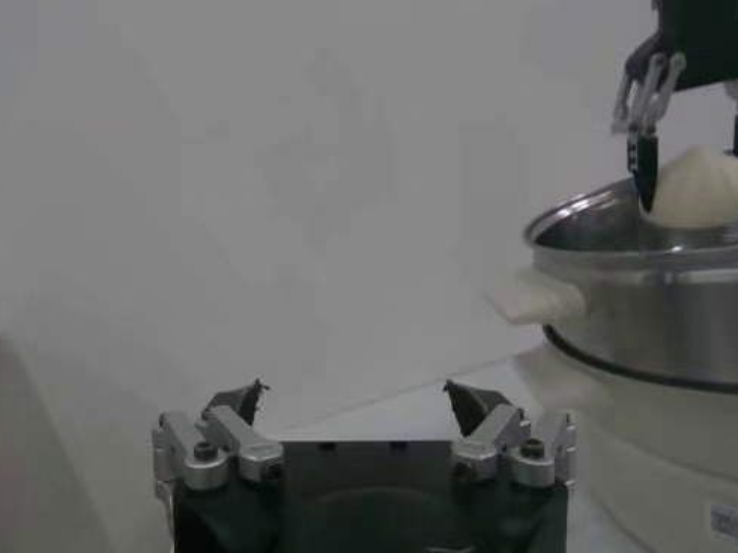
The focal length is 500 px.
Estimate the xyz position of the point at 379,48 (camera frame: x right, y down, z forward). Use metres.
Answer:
(0.011, -0.273, 0.595)

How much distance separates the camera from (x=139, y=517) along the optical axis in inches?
26.75

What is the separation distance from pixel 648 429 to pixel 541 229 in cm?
16.1

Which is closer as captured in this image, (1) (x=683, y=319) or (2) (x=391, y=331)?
(1) (x=683, y=319)

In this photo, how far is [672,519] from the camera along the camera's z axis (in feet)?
1.020

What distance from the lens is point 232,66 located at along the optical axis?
578 millimetres

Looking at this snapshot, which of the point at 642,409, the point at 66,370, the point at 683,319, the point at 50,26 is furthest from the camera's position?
the point at 66,370

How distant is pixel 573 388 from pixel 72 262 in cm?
58.1

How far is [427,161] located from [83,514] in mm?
684

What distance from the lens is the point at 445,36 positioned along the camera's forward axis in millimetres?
602

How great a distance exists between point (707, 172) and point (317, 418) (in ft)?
1.690

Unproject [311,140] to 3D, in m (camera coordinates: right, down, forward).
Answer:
(-0.072, -0.168, 0.607)

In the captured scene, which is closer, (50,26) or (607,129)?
(50,26)

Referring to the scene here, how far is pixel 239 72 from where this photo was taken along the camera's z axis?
58.1 centimetres

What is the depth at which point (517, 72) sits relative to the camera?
62.1 cm

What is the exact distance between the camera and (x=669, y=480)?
0.302m

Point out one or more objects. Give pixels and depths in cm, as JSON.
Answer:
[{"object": "steamer", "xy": [687, 325], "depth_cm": 25.5}, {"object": "held baozi", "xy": [702, 191], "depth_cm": 36.3}]

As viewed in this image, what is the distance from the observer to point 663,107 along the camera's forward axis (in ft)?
1.145
